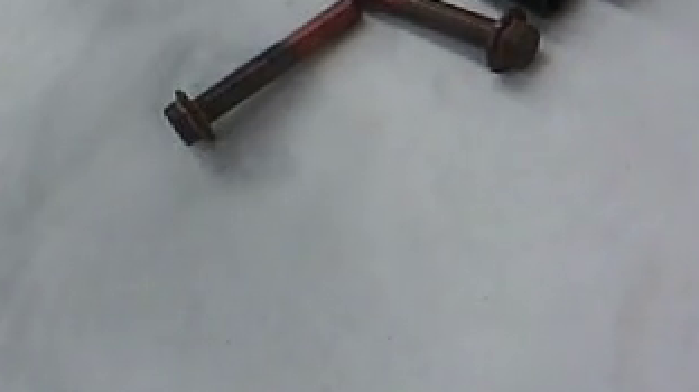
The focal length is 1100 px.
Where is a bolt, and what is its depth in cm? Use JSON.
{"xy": [189, 115], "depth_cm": 35.6}
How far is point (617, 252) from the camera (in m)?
0.32
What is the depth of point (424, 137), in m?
0.35
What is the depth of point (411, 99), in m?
0.35
